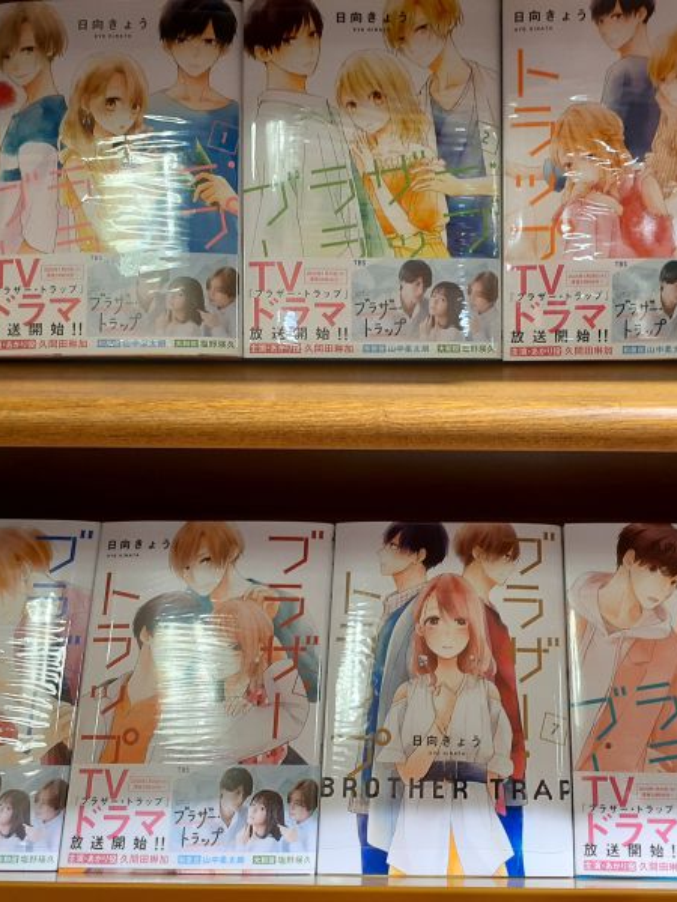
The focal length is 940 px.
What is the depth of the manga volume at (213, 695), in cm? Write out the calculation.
Edge pixels: (196, 520), (196, 874)
Physical span: about 19.2 cm
Apparent span = 874 - 520 = 354 px
Depth = focal length * physical span / apparent span = 940 * 19.2 / 354 = 51.0 cm
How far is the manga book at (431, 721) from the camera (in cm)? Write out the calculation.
Edge pixels: (444, 523), (444, 875)
Physical span: about 19.1 cm
Apparent span = 875 - 523 = 352 px
Depth = focal length * physical span / apparent span = 940 * 19.1 / 352 = 51.0 cm
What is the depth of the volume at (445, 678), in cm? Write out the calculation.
Edge pixels: (443, 522), (443, 876)
Physical span: about 19.1 cm
Apparent span = 876 - 522 = 354 px
Depth = focal length * physical span / apparent span = 940 * 19.1 / 354 = 50.7 cm
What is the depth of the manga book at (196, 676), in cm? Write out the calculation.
Edge pixels: (196, 520), (196, 874)
Physical span: about 19.2 cm
Apparent span = 874 - 520 = 354 px
Depth = focal length * physical span / apparent span = 940 * 19.2 / 354 = 51.0 cm
